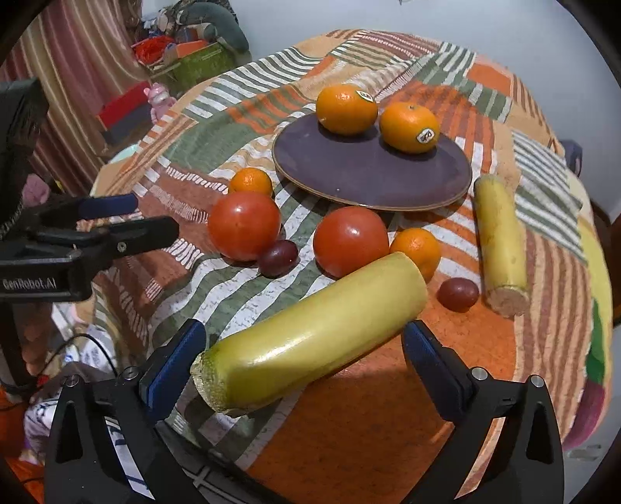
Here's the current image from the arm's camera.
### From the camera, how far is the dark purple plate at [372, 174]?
0.196 m

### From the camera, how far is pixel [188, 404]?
0.101 m

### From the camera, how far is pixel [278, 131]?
0.240 m

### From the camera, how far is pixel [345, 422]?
0.094 m

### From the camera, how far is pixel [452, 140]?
0.202 m

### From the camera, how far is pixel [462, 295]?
0.120 m

